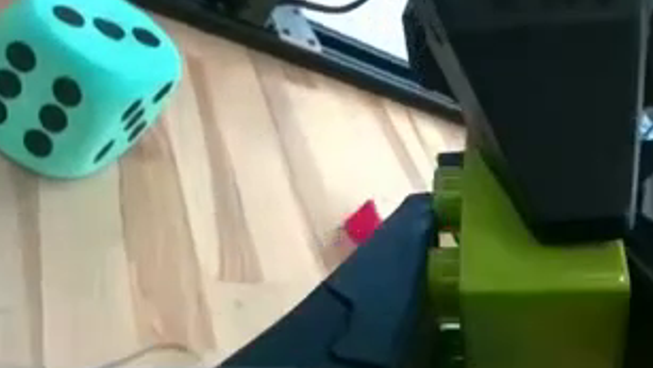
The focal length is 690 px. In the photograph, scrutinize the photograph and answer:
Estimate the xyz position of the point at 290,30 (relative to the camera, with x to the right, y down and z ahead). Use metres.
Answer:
(-0.034, -0.150, 0.685)

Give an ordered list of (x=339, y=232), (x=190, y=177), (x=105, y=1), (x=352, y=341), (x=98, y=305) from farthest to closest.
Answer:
(x=339, y=232) > (x=190, y=177) > (x=105, y=1) > (x=98, y=305) > (x=352, y=341)

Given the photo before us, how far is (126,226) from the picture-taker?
425 millimetres

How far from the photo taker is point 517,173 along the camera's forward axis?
84mm

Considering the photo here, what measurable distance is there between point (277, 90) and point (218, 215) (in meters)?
0.197

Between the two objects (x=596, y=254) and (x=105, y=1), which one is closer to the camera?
(x=596, y=254)

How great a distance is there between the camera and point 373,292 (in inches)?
2.94

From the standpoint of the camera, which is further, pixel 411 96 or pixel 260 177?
pixel 411 96

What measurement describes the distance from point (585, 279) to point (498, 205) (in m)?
0.016

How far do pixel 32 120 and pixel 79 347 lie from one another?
0.121 m

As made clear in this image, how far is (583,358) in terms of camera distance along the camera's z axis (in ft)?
0.270

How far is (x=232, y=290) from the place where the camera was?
0.437m

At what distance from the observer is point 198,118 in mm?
542

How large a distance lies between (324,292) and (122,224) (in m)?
0.366

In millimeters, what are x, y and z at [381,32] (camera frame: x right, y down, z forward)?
(70, -191, 866)

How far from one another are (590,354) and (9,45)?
0.363m

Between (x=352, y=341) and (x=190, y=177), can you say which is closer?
(x=352, y=341)

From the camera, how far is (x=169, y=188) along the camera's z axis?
0.469 meters

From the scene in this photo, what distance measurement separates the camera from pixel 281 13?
0.693 metres

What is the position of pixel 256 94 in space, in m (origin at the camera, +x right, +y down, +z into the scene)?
(-0.058, -0.078, 0.612)

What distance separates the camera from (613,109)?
8.4 cm

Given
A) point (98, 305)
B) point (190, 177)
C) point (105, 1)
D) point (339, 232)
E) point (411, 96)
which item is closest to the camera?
point (98, 305)

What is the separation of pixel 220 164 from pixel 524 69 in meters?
0.435
